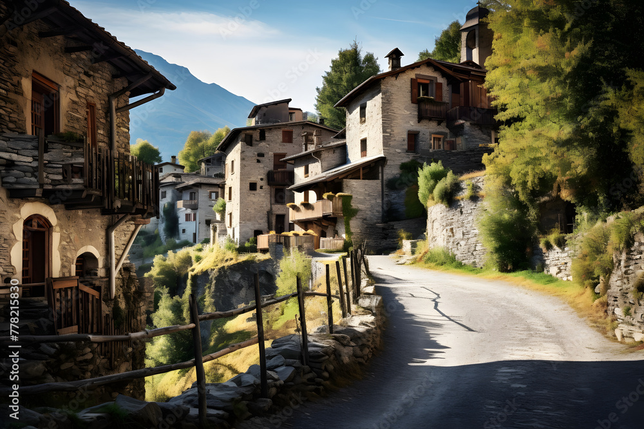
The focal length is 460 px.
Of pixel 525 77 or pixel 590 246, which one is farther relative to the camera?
pixel 525 77

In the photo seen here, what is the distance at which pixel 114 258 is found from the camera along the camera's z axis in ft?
40.3

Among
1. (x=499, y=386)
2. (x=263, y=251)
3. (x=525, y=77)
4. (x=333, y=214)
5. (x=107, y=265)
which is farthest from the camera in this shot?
(x=263, y=251)

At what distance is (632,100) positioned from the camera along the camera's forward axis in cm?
1150

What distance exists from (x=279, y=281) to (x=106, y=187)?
17.3 meters

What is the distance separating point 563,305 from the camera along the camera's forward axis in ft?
42.8

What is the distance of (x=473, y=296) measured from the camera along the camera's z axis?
48.4 ft

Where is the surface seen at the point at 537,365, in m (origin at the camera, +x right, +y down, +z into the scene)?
(3.94, 2.77, 8.34)

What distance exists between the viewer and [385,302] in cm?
1451

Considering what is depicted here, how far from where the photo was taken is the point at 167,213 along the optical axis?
198 feet

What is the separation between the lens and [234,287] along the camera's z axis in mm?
35562

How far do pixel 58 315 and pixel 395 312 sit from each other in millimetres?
8676

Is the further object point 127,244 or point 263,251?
point 263,251

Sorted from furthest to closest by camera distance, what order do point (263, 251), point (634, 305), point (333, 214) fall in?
point (263, 251) → point (333, 214) → point (634, 305)

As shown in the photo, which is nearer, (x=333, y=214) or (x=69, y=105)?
(x=69, y=105)

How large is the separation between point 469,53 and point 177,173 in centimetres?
3866

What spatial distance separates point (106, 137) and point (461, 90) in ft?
93.8

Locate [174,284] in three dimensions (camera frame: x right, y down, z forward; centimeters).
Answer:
(-1446, 687, 4456)

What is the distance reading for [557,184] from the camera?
630 inches

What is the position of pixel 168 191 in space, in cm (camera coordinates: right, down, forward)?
(-2059, -311, 6106)

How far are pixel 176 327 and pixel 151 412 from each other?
0.96m

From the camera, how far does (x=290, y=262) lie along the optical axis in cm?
2642

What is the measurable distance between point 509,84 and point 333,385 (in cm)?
1266
